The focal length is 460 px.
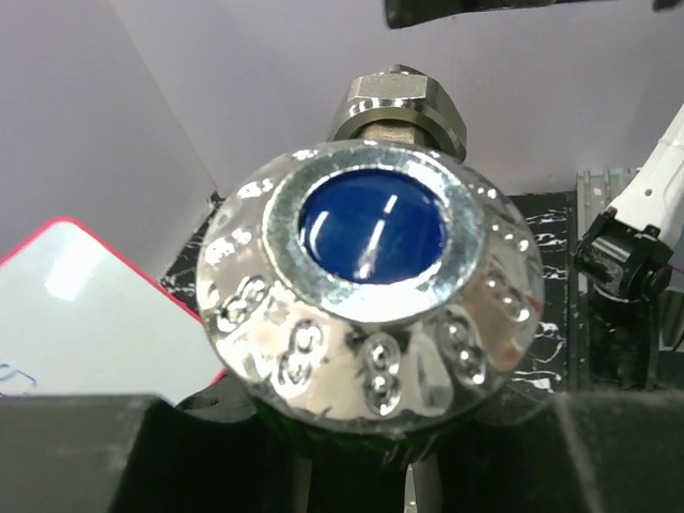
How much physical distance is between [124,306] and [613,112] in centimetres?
73.0

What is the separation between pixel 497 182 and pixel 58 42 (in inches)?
28.87

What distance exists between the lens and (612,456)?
3.0cm

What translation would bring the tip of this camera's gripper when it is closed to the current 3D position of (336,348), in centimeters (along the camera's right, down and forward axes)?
(-0.8, -1.2, -11.1)

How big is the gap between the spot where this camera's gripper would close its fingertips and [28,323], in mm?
575

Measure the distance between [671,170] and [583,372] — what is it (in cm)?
23.4

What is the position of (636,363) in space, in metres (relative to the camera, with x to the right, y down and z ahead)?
(0.325, 0.118, 0.483)

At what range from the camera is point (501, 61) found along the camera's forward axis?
0.648 meters

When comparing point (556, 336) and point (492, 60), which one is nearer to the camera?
point (556, 336)

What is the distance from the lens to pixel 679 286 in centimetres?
54.3

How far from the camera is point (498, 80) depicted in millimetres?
669

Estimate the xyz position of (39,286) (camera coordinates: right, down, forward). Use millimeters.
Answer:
(-371, 38, 588)

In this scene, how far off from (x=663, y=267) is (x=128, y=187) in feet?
2.708

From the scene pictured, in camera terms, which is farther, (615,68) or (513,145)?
(513,145)

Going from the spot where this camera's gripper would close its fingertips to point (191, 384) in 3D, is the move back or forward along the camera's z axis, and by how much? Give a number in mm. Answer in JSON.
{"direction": "forward", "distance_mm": 471}

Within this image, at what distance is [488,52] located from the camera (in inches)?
25.46

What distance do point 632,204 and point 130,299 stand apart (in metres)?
0.603

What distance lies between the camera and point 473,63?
26.18 inches

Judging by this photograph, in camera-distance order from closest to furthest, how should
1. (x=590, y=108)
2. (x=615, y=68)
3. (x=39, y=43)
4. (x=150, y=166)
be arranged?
1. (x=615, y=68)
2. (x=590, y=108)
3. (x=39, y=43)
4. (x=150, y=166)

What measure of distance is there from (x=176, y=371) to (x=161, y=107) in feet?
1.781

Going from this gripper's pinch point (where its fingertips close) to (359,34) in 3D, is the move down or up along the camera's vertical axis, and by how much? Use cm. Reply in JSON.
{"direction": "up", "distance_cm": 35.2}

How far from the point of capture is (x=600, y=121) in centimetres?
65.8

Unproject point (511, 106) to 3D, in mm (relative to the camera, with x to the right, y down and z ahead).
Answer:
(259, -229, 688)

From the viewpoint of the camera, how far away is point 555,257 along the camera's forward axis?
63.6 centimetres

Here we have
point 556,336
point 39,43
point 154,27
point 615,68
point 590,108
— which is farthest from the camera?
point 154,27

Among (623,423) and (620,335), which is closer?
(623,423)

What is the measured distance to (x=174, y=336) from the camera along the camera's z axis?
2.047 ft
